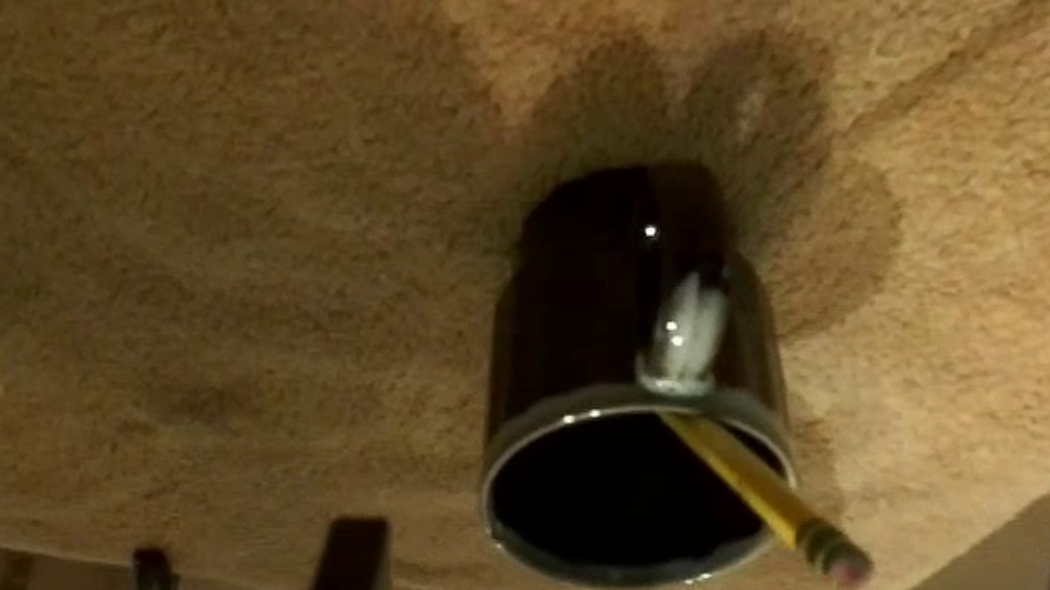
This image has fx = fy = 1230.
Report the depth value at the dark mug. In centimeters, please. 31.1 cm
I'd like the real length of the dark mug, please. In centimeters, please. 10.5 cm
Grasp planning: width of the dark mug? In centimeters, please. 6.5 cm
